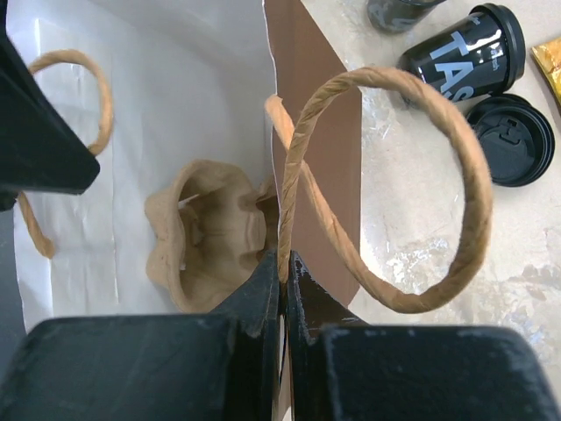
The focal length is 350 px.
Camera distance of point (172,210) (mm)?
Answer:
151 mm
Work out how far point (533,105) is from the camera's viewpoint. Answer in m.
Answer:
0.40 m
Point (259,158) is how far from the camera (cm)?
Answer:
27 cm
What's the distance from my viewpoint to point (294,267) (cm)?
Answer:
12 cm
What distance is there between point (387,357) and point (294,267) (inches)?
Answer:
3 in
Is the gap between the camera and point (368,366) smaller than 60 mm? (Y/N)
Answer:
Y
